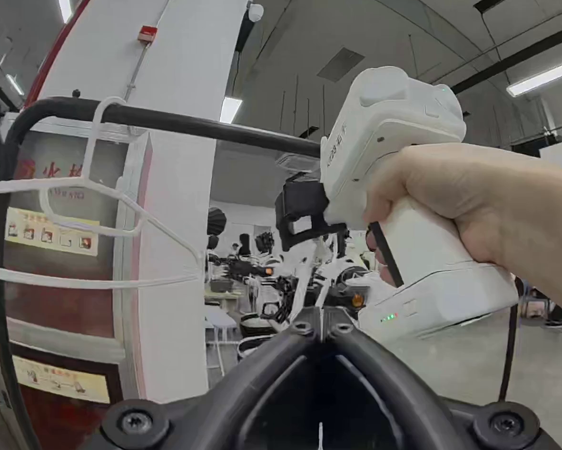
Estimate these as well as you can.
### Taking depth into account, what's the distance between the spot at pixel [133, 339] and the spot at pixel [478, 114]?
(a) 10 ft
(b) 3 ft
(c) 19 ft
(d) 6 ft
(c)

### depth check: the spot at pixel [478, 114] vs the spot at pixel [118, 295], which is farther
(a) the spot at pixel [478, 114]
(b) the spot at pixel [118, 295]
(a)

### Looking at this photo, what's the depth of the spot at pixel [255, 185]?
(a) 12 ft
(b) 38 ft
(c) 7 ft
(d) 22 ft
(d)

